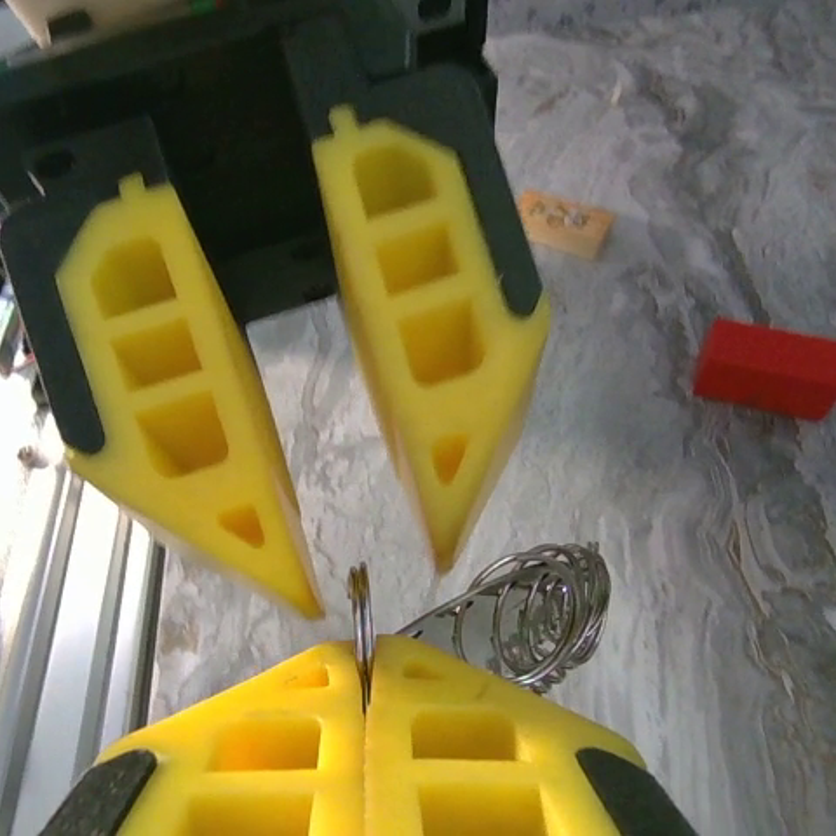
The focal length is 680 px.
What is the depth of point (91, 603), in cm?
31.5
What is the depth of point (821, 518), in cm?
30.4
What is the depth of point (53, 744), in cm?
27.9
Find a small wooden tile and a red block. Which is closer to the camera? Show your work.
Small wooden tile: pixel (561, 225), depth: about 41.6 cm
Red block: pixel (770, 370), depth: about 31.8 cm
Depths: 31.8 < 41.6
Closer to the camera: red block
